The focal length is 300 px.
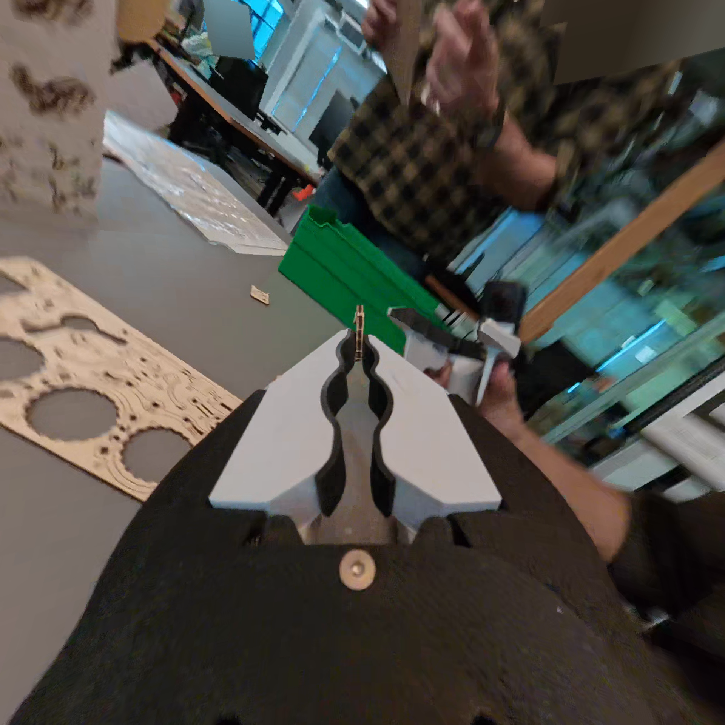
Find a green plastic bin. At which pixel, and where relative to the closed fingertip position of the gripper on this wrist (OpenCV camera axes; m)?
(345,270), offset (-0.025, -0.118, 0.287)

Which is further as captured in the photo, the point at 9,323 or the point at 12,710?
the point at 9,323

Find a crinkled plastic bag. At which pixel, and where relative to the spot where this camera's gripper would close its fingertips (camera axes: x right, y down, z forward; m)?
(188, 192), offset (-0.251, -0.231, 0.287)

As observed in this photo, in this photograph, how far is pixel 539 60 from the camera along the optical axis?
0.55 metres

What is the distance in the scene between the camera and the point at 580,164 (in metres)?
0.60

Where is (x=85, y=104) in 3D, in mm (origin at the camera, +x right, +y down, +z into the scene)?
(-198, -184, 217)

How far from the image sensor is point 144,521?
0.199 ft

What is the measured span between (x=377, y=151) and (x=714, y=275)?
4.48m

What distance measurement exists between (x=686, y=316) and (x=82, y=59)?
5.66 meters

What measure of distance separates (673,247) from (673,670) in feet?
14.03

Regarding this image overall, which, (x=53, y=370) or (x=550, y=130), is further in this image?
(x=550, y=130)

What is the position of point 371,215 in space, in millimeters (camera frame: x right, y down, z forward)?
(23, -359, 745)

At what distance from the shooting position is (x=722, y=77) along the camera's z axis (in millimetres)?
1720

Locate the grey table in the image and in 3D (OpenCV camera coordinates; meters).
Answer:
[188, 282], at (-0.162, -0.075, 0.284)

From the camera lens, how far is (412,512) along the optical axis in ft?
0.23

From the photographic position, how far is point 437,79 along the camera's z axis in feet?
1.38

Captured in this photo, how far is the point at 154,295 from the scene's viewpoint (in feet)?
0.80

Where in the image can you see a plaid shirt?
(412, 156)

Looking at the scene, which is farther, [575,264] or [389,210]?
[575,264]

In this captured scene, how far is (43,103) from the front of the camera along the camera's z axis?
19.9 centimetres

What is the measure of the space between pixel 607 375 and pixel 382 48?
16.156 ft
